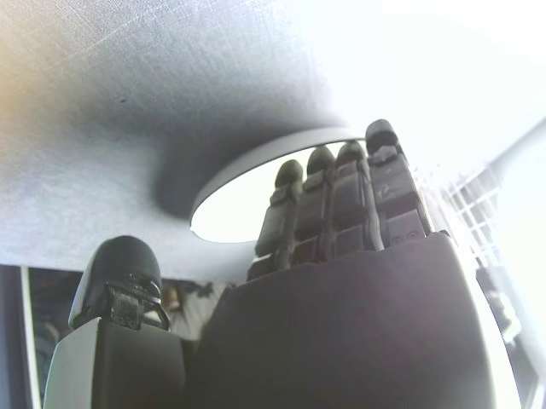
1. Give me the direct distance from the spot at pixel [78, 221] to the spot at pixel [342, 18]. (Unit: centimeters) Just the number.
23.4
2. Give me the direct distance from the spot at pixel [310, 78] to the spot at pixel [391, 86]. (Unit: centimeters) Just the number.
7.0
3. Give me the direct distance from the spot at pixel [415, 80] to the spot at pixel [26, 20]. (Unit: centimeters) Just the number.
21.7
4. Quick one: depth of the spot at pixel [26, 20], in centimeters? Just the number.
9.2
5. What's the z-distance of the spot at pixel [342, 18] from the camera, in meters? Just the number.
0.139
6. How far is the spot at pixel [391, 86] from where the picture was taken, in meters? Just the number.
0.202
